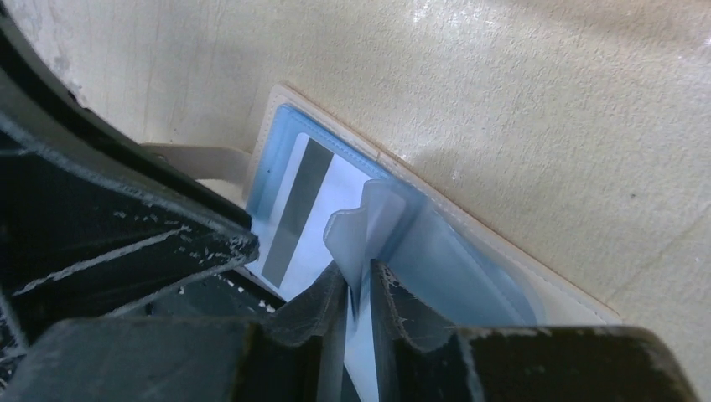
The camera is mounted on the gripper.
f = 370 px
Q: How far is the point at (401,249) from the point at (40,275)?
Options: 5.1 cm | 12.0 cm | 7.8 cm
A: 12.0 cm
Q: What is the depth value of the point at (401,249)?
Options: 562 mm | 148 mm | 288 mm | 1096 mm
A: 148 mm
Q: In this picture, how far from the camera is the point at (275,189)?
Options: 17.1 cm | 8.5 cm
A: 17.1 cm
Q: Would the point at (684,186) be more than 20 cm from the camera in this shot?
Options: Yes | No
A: No
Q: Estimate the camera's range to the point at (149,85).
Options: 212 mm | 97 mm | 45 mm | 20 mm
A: 212 mm
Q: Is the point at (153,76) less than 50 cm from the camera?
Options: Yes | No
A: Yes
